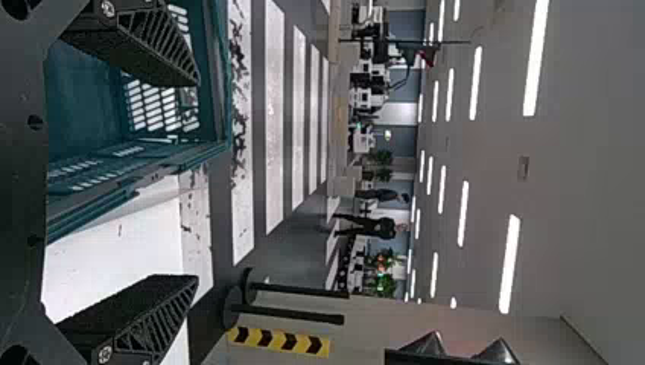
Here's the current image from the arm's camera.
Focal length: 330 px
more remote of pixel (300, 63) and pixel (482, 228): pixel (482, 228)
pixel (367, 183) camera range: 14.40 m
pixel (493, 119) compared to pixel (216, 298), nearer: pixel (216, 298)
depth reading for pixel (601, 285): 2.35 m
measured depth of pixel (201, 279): 2.12 m
